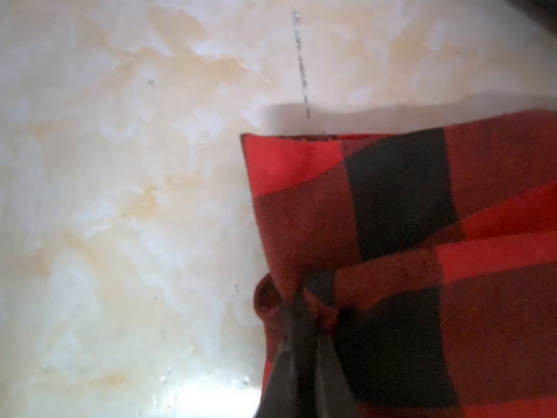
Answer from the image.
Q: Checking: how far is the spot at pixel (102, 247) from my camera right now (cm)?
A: 12.1 centimetres.
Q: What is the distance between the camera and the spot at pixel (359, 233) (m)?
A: 0.094 metres.
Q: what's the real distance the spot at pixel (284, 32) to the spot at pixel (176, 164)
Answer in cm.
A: 7.3 centimetres.
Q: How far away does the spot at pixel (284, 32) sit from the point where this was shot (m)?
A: 0.111 metres.
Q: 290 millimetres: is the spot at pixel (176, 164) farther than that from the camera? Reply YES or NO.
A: NO.
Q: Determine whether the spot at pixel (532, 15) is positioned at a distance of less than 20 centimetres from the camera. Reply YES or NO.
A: YES.
